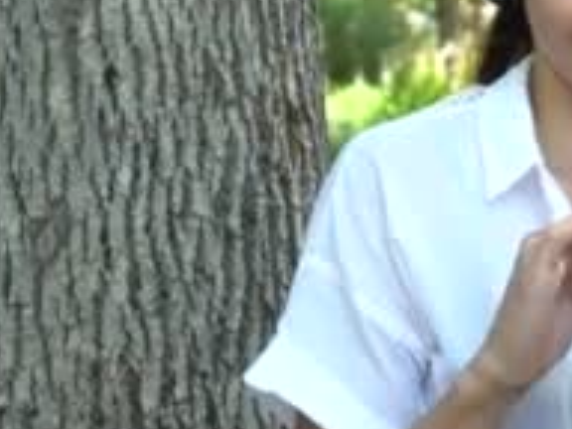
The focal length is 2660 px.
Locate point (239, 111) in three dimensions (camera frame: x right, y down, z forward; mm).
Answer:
(-69, -154, 3993)

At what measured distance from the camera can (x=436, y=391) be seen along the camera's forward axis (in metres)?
2.55

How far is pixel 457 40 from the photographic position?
92.2 feet

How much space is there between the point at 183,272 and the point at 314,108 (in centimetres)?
38

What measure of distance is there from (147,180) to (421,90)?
20824 mm

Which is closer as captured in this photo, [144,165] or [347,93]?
[144,165]

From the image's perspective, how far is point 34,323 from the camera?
3873 millimetres

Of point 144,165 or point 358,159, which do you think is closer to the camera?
point 358,159

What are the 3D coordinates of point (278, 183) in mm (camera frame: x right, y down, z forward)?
(-11, -47, 4031)

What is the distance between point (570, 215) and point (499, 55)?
1.13 ft

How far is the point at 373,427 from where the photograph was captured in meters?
2.50

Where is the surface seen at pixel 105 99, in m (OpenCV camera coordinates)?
(-0.26, -0.17, 3.90)

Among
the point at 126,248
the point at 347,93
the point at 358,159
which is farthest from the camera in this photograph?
the point at 347,93

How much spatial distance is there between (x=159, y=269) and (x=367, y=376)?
4.67 feet

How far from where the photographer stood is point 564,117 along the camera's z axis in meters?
2.61

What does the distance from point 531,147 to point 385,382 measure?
0.27 meters

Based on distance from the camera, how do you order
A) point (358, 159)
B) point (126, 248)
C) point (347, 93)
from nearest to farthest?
point (358, 159) → point (126, 248) → point (347, 93)

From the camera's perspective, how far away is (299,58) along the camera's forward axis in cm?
411

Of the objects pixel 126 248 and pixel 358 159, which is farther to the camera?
pixel 126 248

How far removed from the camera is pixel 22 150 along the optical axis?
12.7ft

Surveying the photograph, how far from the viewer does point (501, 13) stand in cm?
272

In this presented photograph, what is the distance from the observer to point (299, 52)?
13.5 feet

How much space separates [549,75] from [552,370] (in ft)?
1.03
